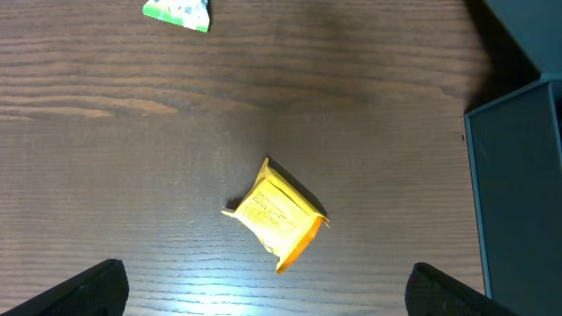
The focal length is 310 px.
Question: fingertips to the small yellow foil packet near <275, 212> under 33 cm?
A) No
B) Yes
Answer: B)

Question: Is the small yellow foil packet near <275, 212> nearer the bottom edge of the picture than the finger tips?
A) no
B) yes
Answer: A)

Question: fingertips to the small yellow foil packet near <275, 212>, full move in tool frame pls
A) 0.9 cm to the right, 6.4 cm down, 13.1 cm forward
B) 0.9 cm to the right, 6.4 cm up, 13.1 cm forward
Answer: A)

